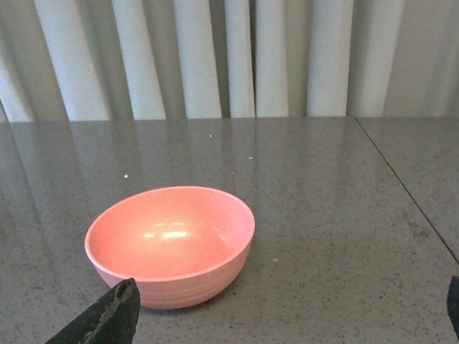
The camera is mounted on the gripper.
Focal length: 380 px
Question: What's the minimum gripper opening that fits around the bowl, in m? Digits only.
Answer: 0.122

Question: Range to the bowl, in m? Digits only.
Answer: 0.376

